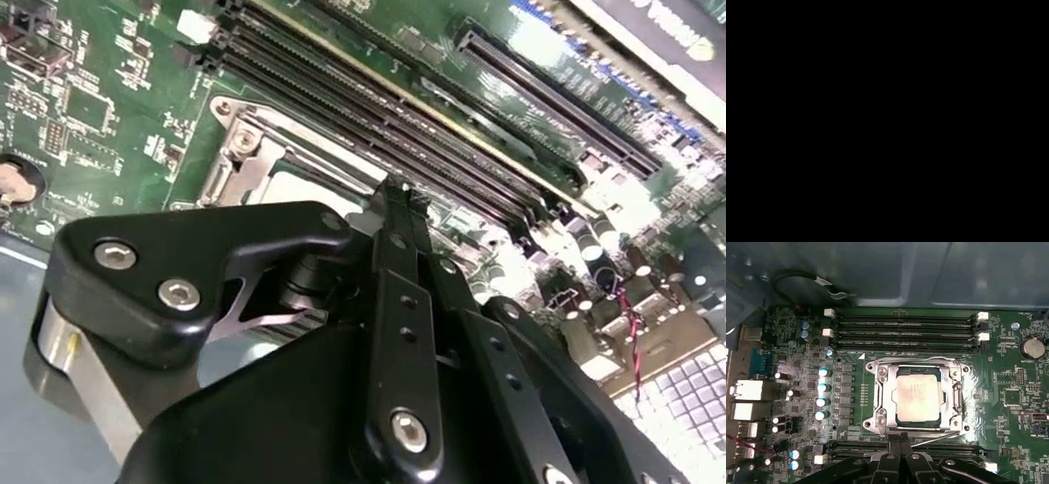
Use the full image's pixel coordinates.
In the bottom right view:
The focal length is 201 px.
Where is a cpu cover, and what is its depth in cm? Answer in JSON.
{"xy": [880, 394], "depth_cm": 19.0}
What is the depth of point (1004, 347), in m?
0.20
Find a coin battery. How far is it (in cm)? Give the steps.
Location: (1032, 347)
Endpoints: (1022, 355), (1042, 340)
Span in the image = √((1042 − 1022)² + (355 − 340)²) = 25 px
Real span ≈ 2.4 cm
Depth = focal length × real span / span in the image = 201 × 2.4 / 25 = 19.3 cm
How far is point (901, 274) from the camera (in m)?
0.16
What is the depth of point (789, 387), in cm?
19.8
